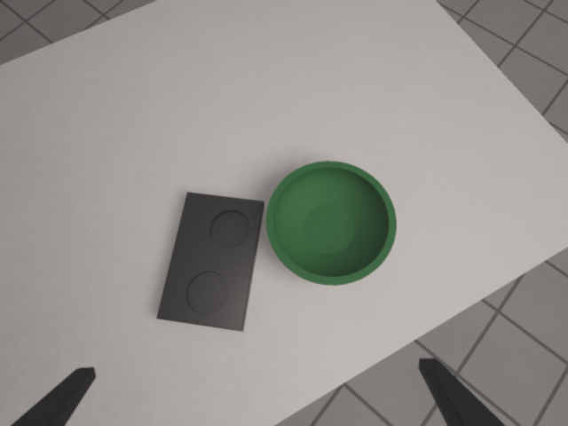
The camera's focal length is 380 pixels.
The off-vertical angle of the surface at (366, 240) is 61°.
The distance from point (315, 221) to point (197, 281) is 9.1 cm.
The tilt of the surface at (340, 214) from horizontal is 0°.
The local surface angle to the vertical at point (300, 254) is 60°.
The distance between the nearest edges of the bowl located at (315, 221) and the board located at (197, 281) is 0.8 cm.
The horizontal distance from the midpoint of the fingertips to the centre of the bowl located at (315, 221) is 9.2 cm.
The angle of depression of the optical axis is 71°.
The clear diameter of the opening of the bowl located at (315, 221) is 7.5 cm.
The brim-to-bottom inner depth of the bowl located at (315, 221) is 2.1 cm.
